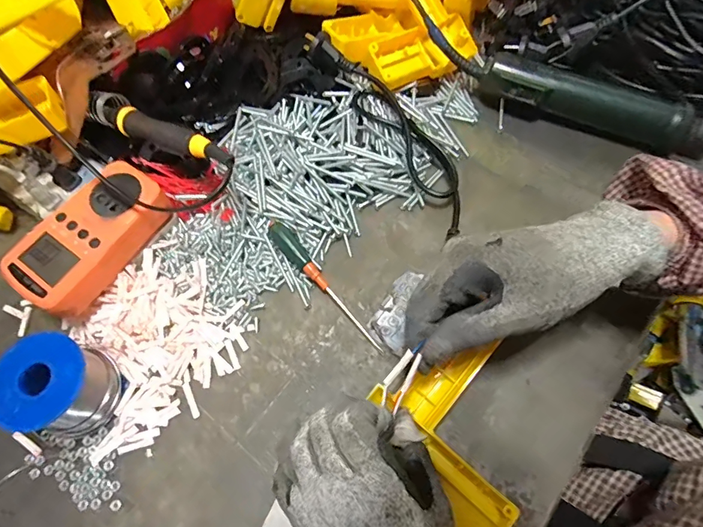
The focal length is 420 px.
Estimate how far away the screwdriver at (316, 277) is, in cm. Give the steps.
Edge pixels: (269, 222), (382, 352)
True size across the view ≈ 14.6 cm
Size in pixels = √((382 − 269)² + (352 − 222)²) = 172 px
Distance = focal length × true size / size in pixels = 420 × 14.6 / 172 = 35.7 cm
